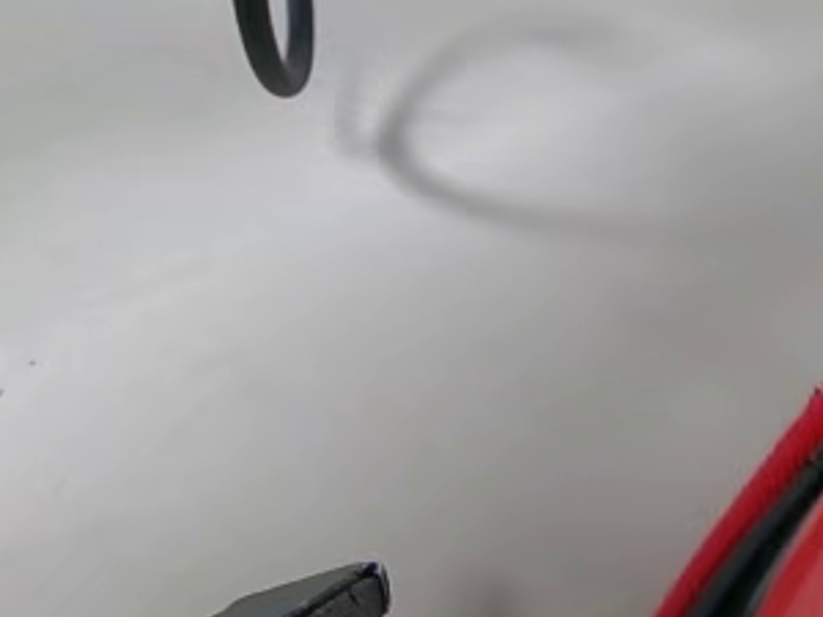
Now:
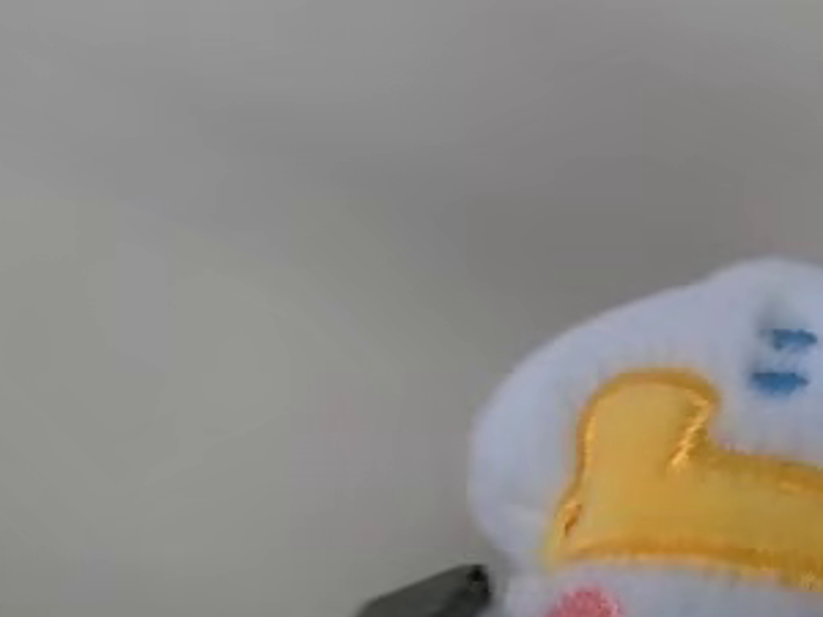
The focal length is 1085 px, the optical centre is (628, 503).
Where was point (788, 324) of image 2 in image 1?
out of view
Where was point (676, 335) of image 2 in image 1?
out of view
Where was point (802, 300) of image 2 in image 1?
out of view
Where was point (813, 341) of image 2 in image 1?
out of view
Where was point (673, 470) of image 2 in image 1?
out of view
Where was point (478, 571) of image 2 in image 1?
out of view
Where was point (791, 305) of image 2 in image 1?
out of view
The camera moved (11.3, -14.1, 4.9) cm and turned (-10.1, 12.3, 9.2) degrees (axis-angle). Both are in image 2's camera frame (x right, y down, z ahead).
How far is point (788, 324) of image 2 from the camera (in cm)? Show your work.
Match in image 1: out of view, so can't triangulate
Depth: about 9.2 cm
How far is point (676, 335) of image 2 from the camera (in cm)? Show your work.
Match in image 1: out of view, so can't triangulate
Depth: about 9.3 cm
